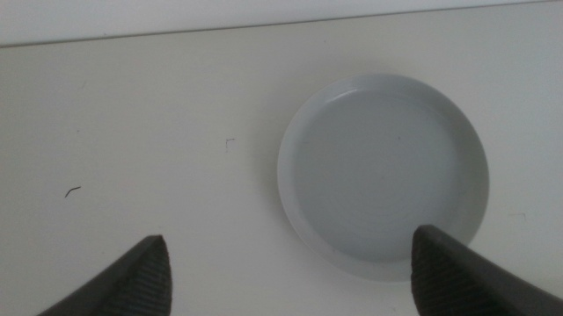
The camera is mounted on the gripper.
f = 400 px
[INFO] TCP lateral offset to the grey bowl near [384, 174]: 9.4 centimetres right
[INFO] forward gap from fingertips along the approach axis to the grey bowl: 24.5 centimetres
